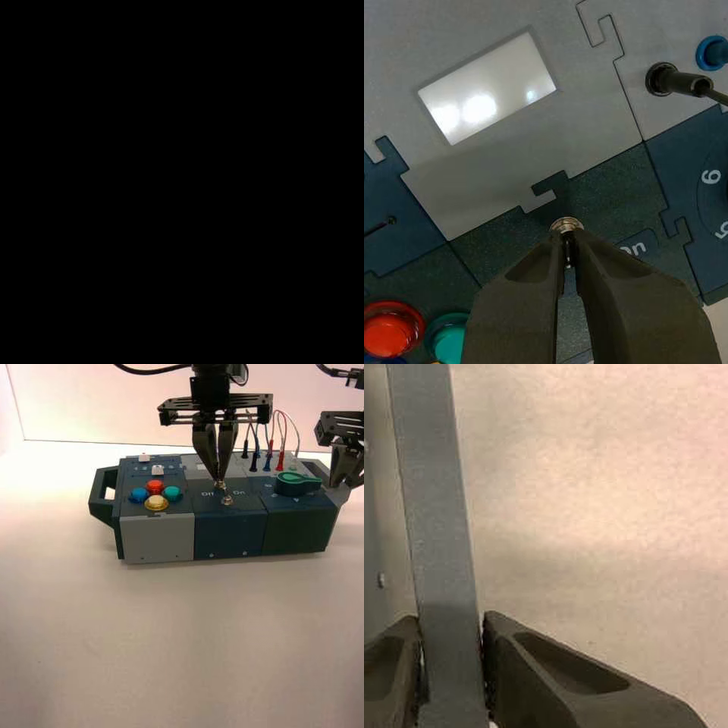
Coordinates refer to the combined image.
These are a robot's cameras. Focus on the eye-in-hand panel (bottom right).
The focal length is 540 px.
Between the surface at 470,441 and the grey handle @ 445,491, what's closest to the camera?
The grey handle @ 445,491.
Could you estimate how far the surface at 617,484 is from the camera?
22.1 centimetres.
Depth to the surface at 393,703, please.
8.3 centimetres.
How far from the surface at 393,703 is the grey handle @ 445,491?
6.1 centimetres.
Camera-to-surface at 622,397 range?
21.8 centimetres.
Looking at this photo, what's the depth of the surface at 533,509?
21.9 centimetres.
